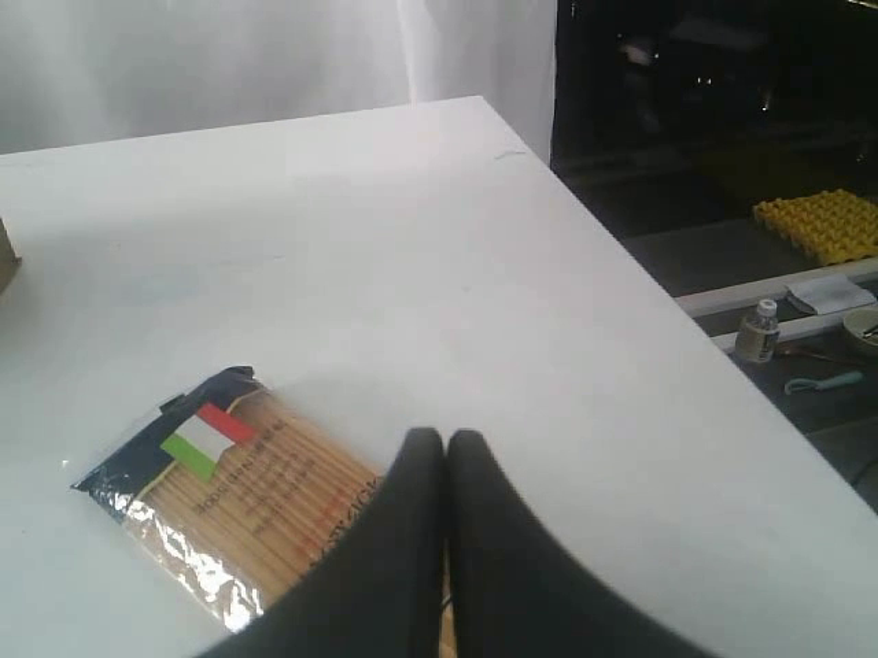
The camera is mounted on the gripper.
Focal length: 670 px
[request] If the small bottle at <757, 336> were in the middle of the frame, which direction, right or left, would the camera turn to put the long Italian-flag pasta packet at <233, 490> there instead?
A) left
B) right
[reply] A
[request] Suppose one were moved onto the camera's line of sight to the other, both keeping their distances. Which of the small bottle at <757, 336> or the long Italian-flag pasta packet at <233, 490> would be blocked?
A) the small bottle
B) the long Italian-flag pasta packet
[reply] A
[request] Which piece, right or left, would the small bottle at <757, 336> land in if the picture were sliced top to bottom at a point between the long Italian-flag pasta packet at <233, 490> and the small bottle at <757, 336>?
A) left
B) right
[reply] B
[request] If this photo were turned upside down, which would then appear higher in it: the small bottle at <757, 336> or the long Italian-flag pasta packet at <233, 490>?
A) the long Italian-flag pasta packet
B) the small bottle
[reply] A
[request] A robot must reject the incorrect claim about distance to the camera. Which does it reject: the small bottle at <757, 336> is nearer or the long Italian-flag pasta packet at <233, 490> is nearer?
A) the small bottle is nearer
B) the long Italian-flag pasta packet is nearer
[reply] A
